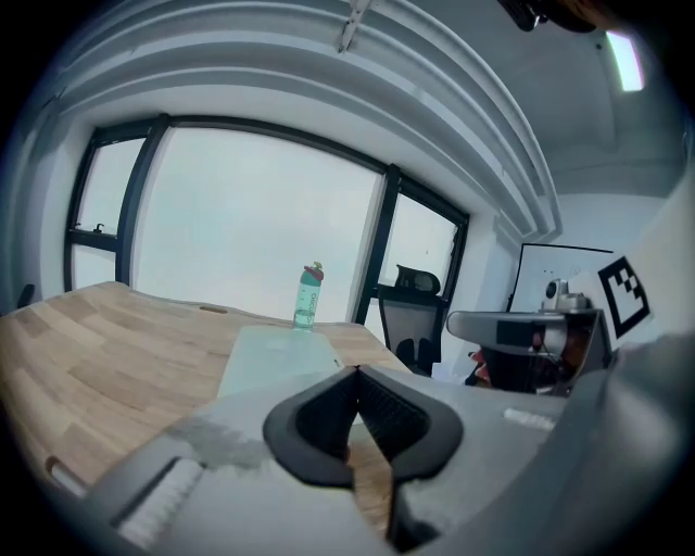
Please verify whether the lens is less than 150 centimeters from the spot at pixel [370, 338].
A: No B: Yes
B
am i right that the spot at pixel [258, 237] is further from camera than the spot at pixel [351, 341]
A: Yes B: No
A
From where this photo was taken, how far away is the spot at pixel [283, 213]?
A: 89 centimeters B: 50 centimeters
A
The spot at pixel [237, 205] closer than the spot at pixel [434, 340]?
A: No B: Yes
B
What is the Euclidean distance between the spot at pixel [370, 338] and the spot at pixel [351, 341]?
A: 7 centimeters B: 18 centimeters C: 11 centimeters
C
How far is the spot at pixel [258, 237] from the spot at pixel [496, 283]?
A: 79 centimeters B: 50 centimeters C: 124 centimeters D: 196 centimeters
D
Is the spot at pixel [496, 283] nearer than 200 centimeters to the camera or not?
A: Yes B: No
A
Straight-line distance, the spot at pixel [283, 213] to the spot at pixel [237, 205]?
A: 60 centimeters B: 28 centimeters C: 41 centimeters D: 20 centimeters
B
